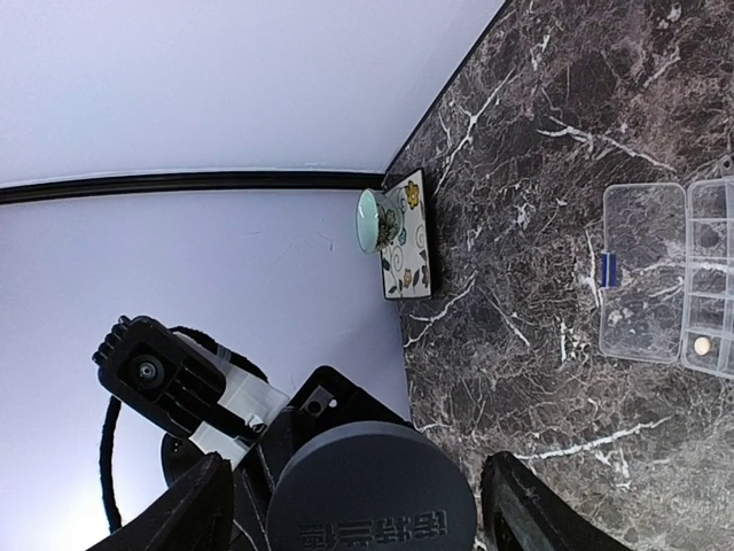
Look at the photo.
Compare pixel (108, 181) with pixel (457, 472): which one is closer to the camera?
pixel (457, 472)

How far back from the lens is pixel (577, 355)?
32.8 cm

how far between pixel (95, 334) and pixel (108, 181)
32.1 cm

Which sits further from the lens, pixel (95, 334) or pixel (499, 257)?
pixel (95, 334)

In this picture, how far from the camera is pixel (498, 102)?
42.3 cm

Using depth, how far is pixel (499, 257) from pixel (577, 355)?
16.0 cm

